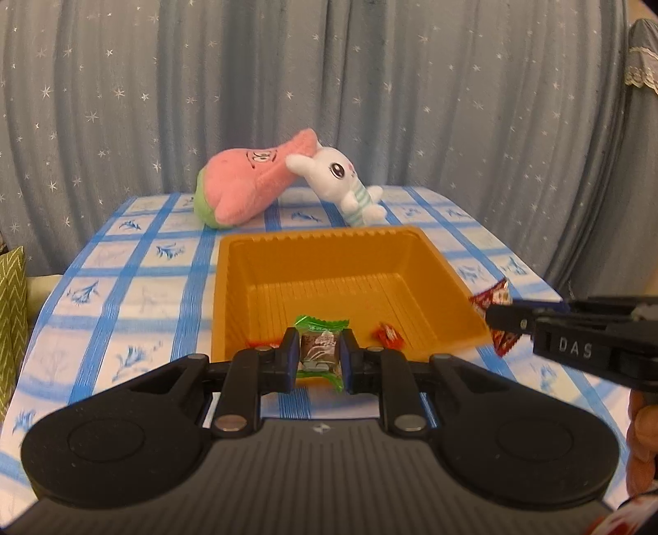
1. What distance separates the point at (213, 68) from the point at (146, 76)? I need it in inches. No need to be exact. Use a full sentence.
Measured point to point, the point at (213, 68) and the point at (146, 76) are 6 in apart.
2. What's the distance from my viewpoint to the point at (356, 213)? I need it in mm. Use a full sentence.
In this image, the depth of the point at (356, 213) is roughly 512 mm.
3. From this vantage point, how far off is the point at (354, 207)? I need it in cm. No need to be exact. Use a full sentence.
From the lens, the point at (354, 207) is about 50 cm away.
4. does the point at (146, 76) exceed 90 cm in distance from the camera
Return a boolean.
False
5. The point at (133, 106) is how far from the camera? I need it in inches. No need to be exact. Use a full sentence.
The camera sees the point at (133, 106) at a depth of 22 in.
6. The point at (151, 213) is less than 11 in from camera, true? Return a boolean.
False
